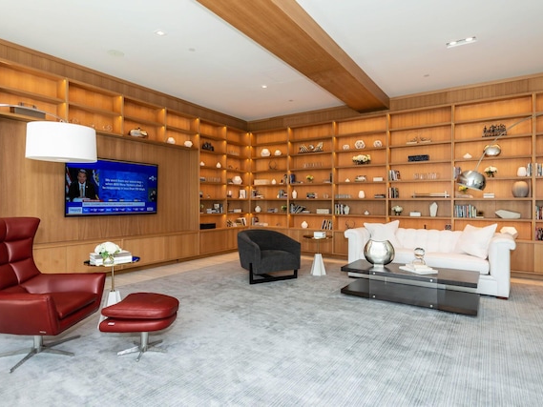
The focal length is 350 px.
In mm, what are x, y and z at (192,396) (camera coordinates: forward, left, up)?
(2152, 493, -1204)

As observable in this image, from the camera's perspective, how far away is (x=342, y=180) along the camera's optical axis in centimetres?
771

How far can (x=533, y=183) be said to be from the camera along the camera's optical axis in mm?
5664

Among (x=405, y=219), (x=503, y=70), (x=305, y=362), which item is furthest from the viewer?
(x=405, y=219)

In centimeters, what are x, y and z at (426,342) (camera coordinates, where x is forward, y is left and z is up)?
(301, -133, -120)

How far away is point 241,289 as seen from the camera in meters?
4.81

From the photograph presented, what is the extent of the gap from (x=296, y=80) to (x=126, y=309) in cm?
462

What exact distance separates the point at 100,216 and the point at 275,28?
4252 millimetres

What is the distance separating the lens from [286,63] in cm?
469

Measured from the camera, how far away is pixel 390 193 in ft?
22.9

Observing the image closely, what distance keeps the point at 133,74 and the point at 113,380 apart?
484 cm

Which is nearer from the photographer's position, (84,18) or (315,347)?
(315,347)

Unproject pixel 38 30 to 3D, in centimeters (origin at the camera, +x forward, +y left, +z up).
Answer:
(421, 284, 211)

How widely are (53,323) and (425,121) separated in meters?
6.77

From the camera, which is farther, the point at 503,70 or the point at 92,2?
the point at 503,70

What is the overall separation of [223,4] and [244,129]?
5.84 m

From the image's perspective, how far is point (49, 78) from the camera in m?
5.06

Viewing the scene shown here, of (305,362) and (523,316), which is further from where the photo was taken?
(523,316)

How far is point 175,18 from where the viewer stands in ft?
12.8

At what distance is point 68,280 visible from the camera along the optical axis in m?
3.10

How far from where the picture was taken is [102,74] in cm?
560

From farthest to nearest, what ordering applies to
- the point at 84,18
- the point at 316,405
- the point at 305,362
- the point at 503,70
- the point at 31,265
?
the point at 503,70 > the point at 84,18 > the point at 31,265 > the point at 305,362 > the point at 316,405

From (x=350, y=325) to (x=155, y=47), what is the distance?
420 centimetres
